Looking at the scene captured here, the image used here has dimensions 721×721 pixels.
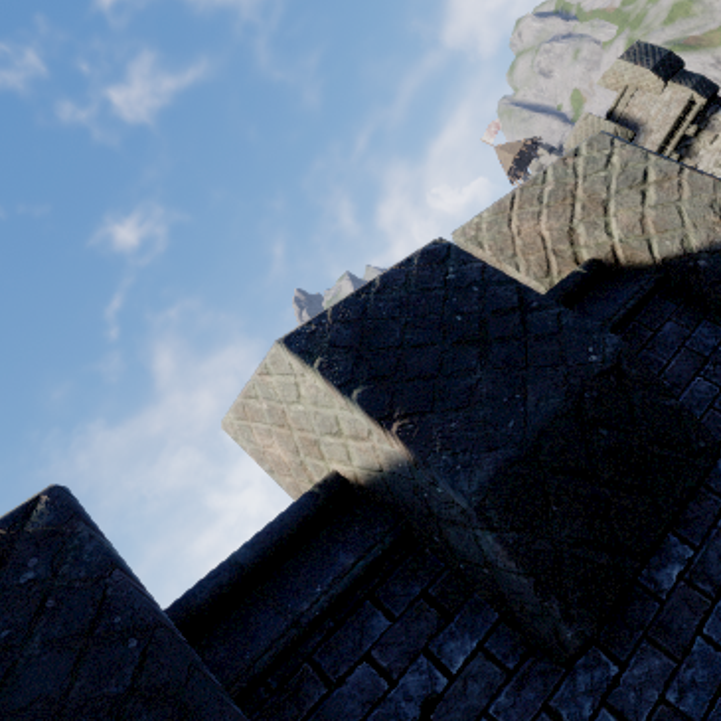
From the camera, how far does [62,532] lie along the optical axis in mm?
2291

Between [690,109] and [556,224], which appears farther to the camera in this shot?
[690,109]

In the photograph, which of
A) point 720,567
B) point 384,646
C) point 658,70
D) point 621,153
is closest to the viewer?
point 384,646

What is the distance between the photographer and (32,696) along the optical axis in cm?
194

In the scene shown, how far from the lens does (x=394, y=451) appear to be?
2793 mm

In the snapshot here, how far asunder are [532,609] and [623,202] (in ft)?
10.4

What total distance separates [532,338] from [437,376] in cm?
59

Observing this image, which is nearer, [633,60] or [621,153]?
[621,153]

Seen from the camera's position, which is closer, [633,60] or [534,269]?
[534,269]

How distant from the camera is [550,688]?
2707mm

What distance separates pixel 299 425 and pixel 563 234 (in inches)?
106

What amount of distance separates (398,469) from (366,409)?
290 mm

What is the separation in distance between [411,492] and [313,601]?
0.62 m

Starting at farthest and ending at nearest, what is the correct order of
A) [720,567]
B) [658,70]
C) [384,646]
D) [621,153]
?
[658,70] → [621,153] → [720,567] → [384,646]

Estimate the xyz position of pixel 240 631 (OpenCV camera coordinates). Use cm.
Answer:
(-51, 112, 266)

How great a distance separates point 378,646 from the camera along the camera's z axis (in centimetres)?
271

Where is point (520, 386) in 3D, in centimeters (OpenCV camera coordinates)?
(73, 11, 306)

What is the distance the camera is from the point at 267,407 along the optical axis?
11.4 ft

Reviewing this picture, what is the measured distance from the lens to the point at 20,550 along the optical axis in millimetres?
2226

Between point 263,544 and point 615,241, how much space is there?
3.32 meters

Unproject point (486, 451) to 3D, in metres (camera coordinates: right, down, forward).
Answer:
(0.52, 0.38, 2.79)

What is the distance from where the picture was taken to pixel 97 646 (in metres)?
2.06

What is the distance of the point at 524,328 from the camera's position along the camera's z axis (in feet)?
10.9
